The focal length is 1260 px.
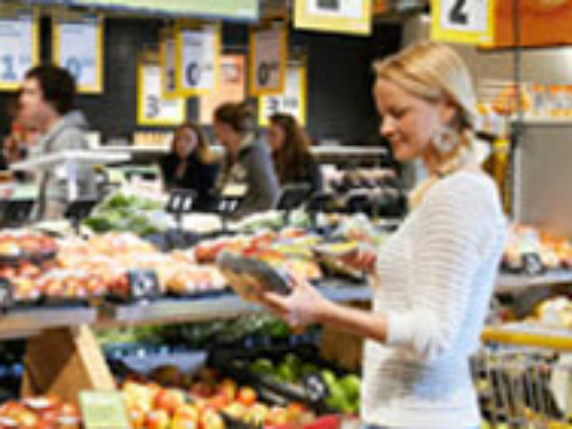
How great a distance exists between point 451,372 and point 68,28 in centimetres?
1212

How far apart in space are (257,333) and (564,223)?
5.18 ft

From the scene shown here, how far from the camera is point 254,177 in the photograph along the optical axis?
8.55 metres

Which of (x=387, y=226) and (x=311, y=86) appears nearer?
(x=387, y=226)

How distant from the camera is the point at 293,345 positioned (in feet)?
16.1

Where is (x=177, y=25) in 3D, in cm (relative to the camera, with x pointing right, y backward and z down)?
(-128, -1489, -221)

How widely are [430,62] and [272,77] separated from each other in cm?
1378

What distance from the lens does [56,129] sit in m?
6.33

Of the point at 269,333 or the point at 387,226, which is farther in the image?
the point at 387,226

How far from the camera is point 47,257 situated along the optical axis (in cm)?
373

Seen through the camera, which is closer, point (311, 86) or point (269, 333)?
point (269, 333)

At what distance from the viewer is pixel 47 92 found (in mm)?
6435

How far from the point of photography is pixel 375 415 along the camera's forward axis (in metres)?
2.86

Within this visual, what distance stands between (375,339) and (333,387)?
73.5 inches

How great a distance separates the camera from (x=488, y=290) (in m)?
2.92

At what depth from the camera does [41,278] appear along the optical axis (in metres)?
3.47

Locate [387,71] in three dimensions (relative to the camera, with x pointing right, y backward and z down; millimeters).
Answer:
(228, -2893, -321)

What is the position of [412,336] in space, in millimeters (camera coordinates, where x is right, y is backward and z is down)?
(269, -2716, 263)

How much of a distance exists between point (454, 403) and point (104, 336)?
1.96m

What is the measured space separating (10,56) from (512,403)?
1116 centimetres

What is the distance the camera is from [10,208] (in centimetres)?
602

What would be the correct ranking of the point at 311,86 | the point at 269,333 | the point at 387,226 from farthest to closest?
the point at 311,86
the point at 387,226
the point at 269,333

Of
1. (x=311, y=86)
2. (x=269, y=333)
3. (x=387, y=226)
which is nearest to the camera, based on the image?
(x=269, y=333)
